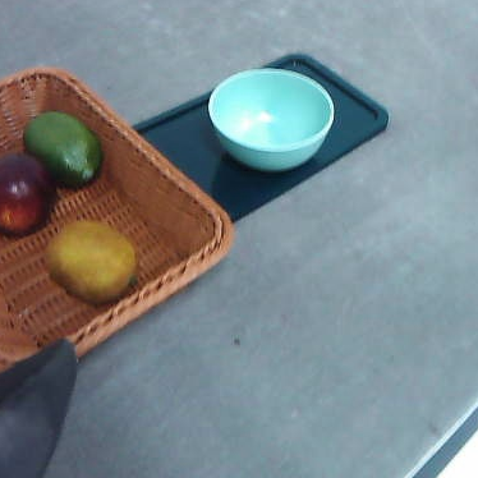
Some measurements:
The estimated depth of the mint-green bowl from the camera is 24 inches.
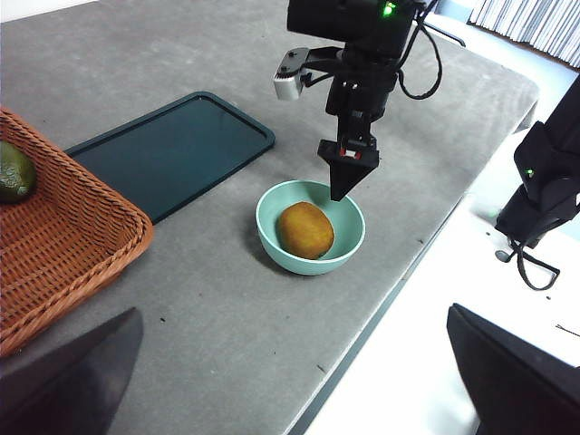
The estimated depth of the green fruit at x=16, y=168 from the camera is 17 inches.
